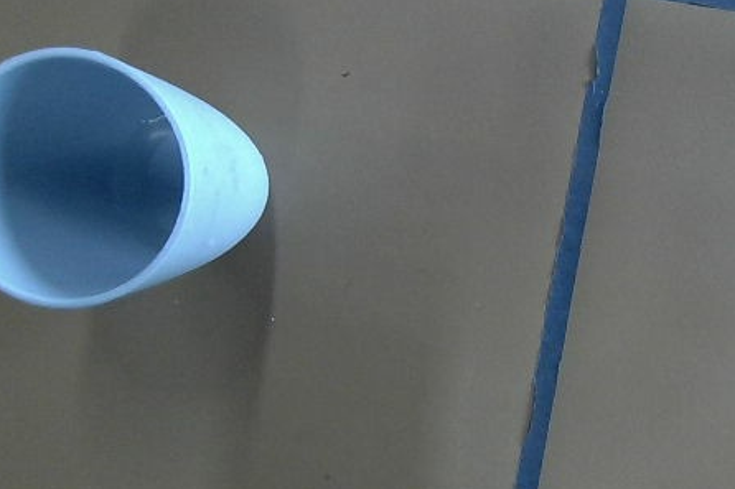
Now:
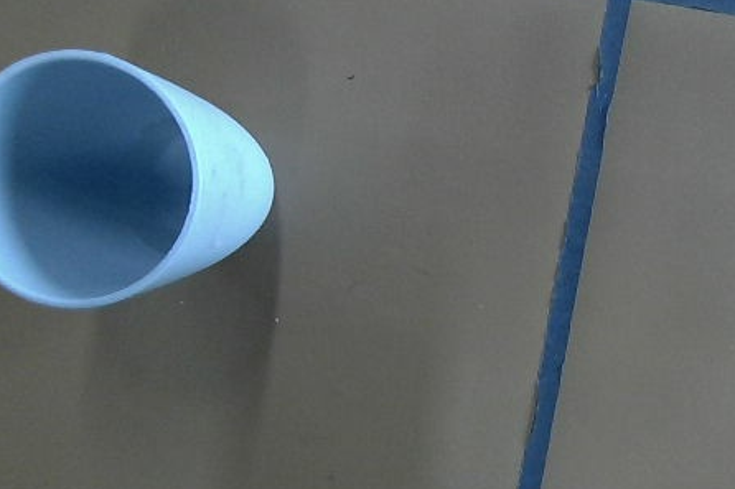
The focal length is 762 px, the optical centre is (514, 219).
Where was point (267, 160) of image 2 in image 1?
[262, 158]
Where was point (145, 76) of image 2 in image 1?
[137, 74]
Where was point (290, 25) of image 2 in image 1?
[284, 22]
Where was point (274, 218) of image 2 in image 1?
[269, 216]
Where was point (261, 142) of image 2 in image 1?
[255, 140]
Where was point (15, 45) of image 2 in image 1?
[7, 43]
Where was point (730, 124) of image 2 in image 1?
[728, 120]
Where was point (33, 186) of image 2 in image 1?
[25, 185]
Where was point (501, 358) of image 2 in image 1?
[498, 356]
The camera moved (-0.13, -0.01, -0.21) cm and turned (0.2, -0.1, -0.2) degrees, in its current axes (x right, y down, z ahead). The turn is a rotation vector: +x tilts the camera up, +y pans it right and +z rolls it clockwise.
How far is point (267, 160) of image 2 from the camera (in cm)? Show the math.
In image 1: (262, 158)
Lens distortion: small
With the camera's turn undone = (262, 158) rotated by (-0.2, 0.1, 0.2) degrees = (264, 160)
Disparity in x = 264 - 267 = -3 px, too small to triangulate
Depth ≈ 32.9 cm
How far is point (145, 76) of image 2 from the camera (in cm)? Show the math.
In image 1: (137, 74)
Lens distortion: small
With the camera's turn undone = (137, 74) rotated by (-0.2, 0.1, 0.2) degrees = (139, 76)
Disparity in x = 139 - 145 = -6 px, too small to triangulate
Depth ≈ 23.2 cm
